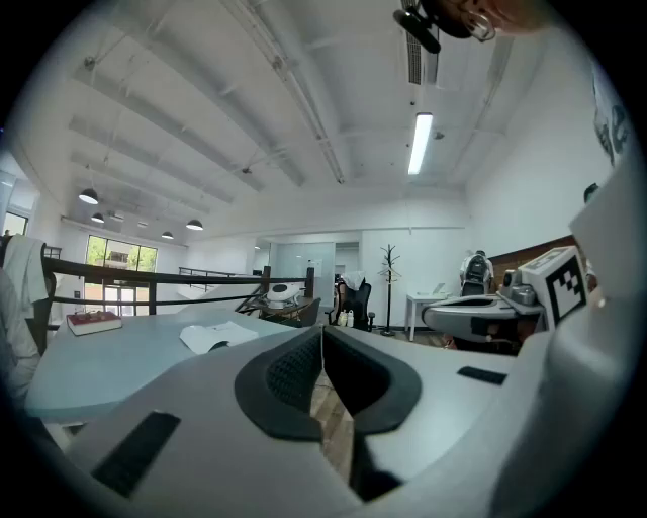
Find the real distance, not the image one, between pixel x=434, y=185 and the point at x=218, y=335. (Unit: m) 4.44
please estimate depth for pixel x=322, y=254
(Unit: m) 5.74
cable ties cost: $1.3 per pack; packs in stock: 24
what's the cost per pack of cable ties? The cable ties cost $1.3 per pack.
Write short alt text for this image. Wide-angle gripper camera view of an open white room with high ceilings and desks.
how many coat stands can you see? Just one
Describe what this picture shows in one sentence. A fisheye view from a gripper in a bright, white-walled workspace, with a pale table, a dark railing, a coat stand and some office furniture in the background.
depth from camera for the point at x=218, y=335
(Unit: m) 0.63
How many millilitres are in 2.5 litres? There are 2500 millilitres in 2.5 litres.
